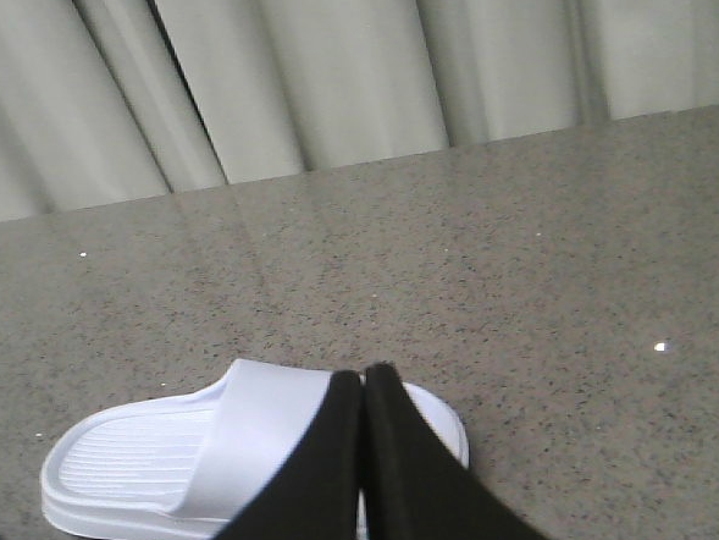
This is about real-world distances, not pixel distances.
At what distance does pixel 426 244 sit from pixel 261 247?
15.9 centimetres

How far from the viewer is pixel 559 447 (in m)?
0.308

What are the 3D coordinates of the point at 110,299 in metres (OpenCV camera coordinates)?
(-0.222, 0.026, 0.540)

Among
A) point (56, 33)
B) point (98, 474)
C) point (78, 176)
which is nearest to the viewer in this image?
point (98, 474)

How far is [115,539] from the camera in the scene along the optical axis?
31.9 centimetres

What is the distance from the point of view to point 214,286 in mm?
519

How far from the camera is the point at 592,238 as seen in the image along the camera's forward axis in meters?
0.448

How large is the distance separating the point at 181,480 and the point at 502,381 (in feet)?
0.611

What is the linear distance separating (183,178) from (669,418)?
1.894 feet

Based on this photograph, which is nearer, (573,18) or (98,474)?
(98,474)

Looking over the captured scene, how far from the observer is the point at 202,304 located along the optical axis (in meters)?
0.498

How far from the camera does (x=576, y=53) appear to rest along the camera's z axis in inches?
23.15

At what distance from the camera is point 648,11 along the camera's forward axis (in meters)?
0.550

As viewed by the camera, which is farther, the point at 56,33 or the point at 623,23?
the point at 56,33

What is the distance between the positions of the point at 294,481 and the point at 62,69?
0.693 metres

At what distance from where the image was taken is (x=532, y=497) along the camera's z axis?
0.950 feet

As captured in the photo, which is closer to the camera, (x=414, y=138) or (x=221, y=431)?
(x=221, y=431)

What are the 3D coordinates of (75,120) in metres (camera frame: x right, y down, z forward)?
(-0.323, -0.170, 0.682)

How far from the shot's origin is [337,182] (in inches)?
25.06

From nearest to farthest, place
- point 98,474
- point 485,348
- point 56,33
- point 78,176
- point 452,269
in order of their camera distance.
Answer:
point 98,474 → point 485,348 → point 452,269 → point 56,33 → point 78,176

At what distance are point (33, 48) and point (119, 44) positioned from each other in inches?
3.63

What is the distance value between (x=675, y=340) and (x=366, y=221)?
281 mm

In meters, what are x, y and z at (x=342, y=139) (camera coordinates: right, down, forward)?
(-0.019, -0.147, 0.669)
